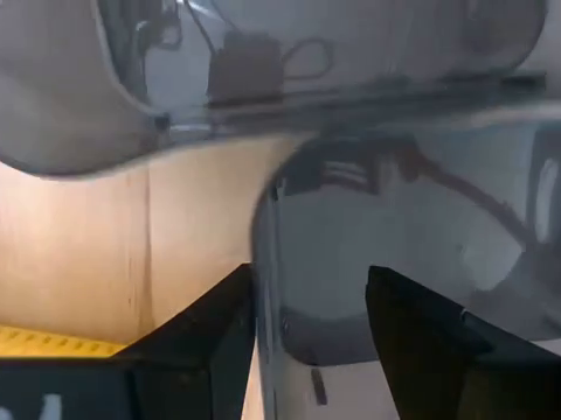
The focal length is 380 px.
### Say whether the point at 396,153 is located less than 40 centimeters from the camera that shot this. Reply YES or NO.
YES

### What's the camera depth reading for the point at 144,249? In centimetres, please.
It's about 17.3 centimeters away.

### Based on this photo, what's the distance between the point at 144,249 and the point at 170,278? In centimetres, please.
It comes to 1.8 centimeters.

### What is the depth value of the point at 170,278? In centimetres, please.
Approximately 17.8 centimeters.

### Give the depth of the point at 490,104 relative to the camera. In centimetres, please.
I'd say 16.9 centimeters.

